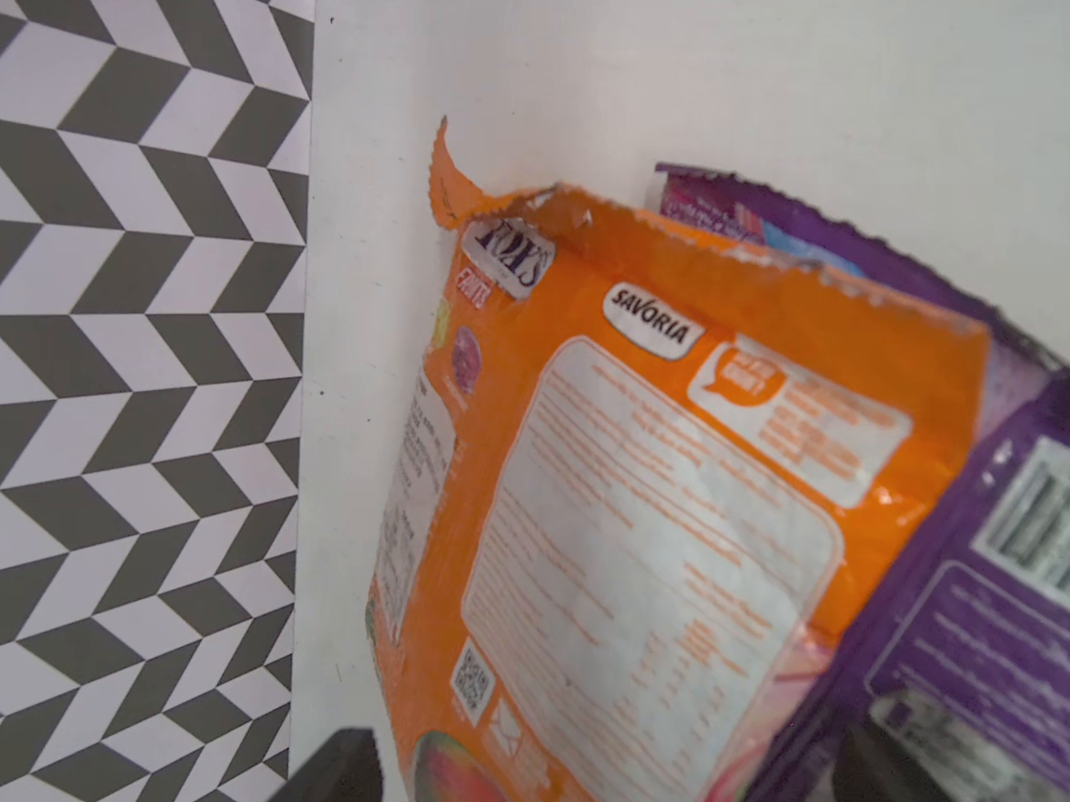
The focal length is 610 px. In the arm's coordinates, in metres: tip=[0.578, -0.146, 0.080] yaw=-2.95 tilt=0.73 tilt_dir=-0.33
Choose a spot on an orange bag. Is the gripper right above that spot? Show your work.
Orange bag: at (685, 439)
Spot straight below the gripper: (580, 733)
Gap right in the picture ~ 0.014 m
Gap up in the picture ~ 0.044 m
Picture right, in the arm's axes = (cos(yaw), sin(yaw)) = (cos(-2.95), sin(-2.95)) = (-0.982, -0.190)
Picture up, in the arm's axes = (-sin(yaw), cos(yaw)) = (0.190, -0.982)
Move = gap right * picture right + gap up * picture up = 0.014 * (-0.982, -0.190) + 0.044 * (0.190, -0.982) = (-0.005, -0.046) m
Target = tip + move = (0.578, -0.146) + (-0.005, -0.046) = (0.573, -0.192) m
Length of the move = sqrt((-0.005)**2 + (-0.046)**2) = 0.046 m
Lined up (within 0.02 m)? 0.046 >= 0.02, so no
